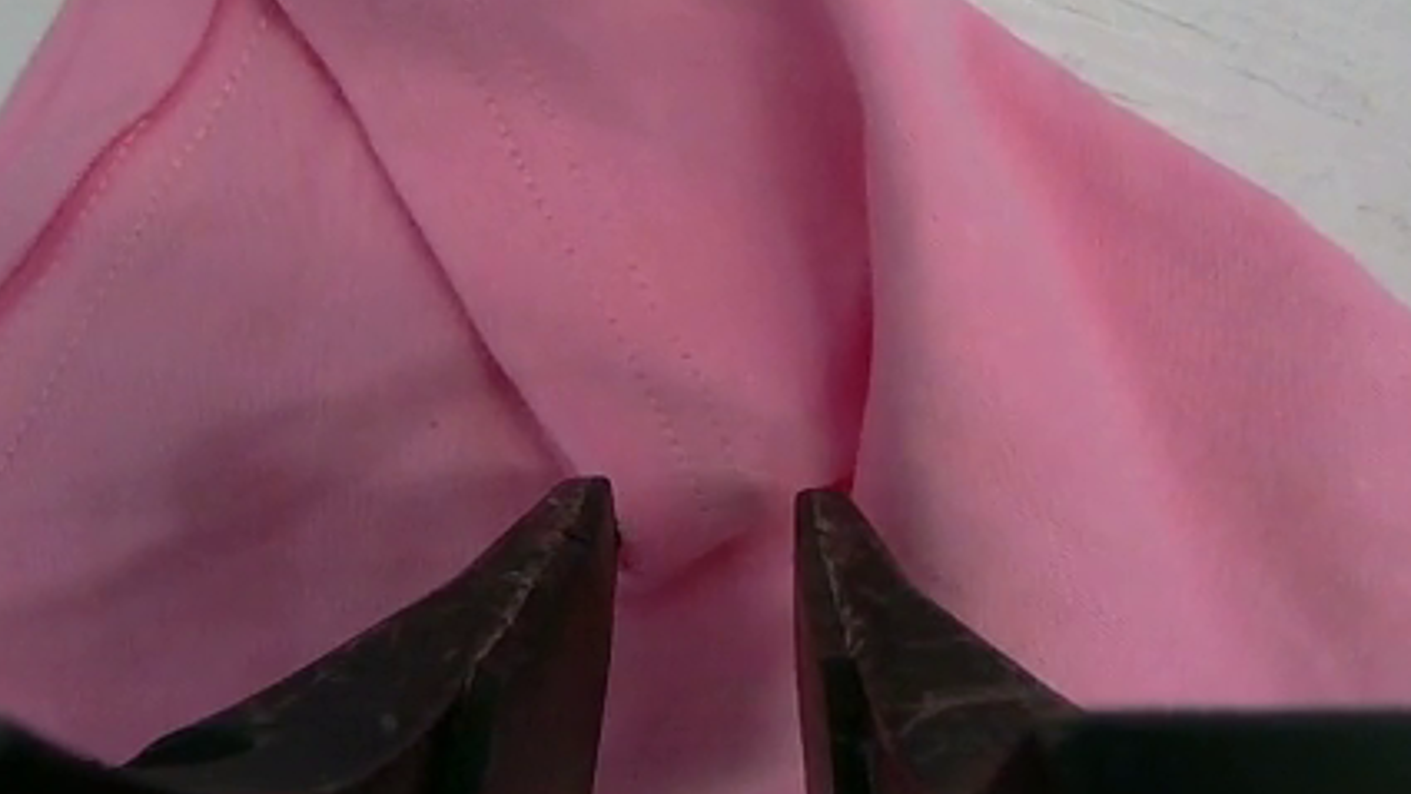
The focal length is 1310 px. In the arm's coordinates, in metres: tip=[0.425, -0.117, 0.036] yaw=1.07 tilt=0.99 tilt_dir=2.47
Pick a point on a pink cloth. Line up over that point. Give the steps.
Pink cloth: at (449, 161)
Spot straight below the gripper: (679, 515)
Error right in the picture: about -0.028 m
Error up in the picture: about 0.043 m
Picture right, in the arm's axes = (cos(yaw), sin(yaw)) = (cos(1.07), sin(1.07)) = (0.480, 0.877)
Picture up, in the arm's axes = (-sin(yaw), cos(yaw)) = (-0.877, 0.480)
Move = error right * picture right + error up * picture up = -0.028 * (0.480, 0.877) + 0.043 * (-0.877, 0.480) = (-0.051, -0.004) m
Target = tip + move = (0.425, -0.117) + (-0.051, -0.004) = (0.374, -0.121) m
Length of the move = sqrt((-0.051)^2 + (-0.004)^2) = 0.051 m
Lined up before moving (within 0.02 m)? 0.051 >= 0.02, so no
